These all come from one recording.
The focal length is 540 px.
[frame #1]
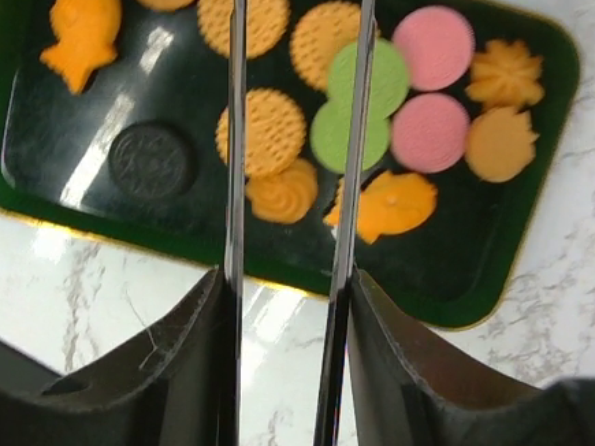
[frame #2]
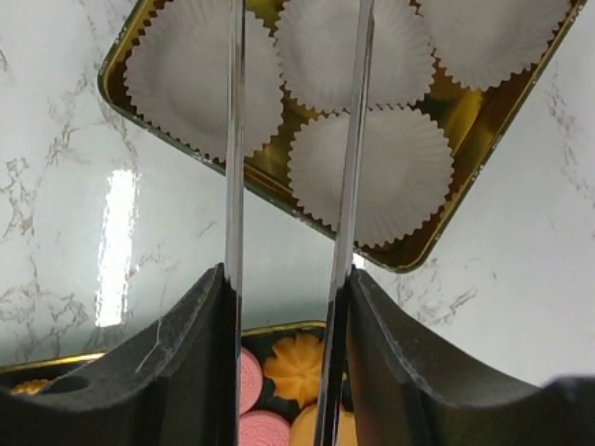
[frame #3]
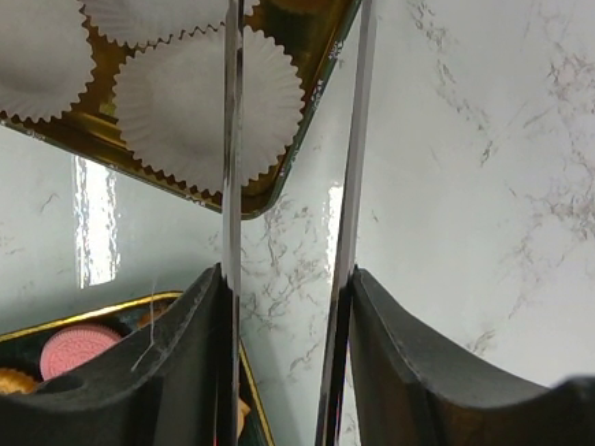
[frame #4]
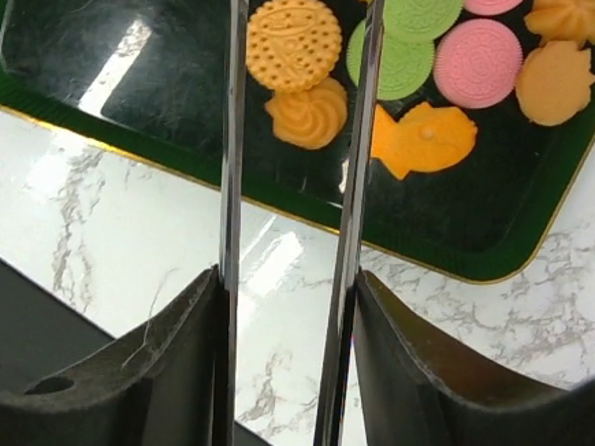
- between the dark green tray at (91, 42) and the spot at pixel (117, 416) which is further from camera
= dark green tray at (91, 42)
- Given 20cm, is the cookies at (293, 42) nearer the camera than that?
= no
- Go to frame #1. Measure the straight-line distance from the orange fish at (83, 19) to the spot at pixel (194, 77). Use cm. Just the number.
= 6.4
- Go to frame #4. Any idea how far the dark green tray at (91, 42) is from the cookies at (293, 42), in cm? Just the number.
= 10.7
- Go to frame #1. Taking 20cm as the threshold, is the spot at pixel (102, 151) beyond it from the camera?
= yes
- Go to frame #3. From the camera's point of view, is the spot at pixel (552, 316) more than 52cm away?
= no
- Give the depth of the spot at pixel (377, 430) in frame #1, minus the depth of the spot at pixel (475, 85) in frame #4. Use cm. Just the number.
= -17.6
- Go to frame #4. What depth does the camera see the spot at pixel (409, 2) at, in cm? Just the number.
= 25.0
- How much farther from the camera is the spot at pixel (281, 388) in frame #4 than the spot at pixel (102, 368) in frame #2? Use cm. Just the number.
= 25.1
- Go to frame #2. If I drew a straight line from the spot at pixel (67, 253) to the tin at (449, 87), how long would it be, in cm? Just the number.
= 22.0
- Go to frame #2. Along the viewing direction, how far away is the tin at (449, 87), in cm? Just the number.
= 25.6
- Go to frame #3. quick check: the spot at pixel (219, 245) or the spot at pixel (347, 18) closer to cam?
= spot at pixel (347, 18)
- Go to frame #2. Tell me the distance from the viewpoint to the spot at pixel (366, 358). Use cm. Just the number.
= 10.7
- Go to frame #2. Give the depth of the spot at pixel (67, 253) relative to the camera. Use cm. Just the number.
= 29.5
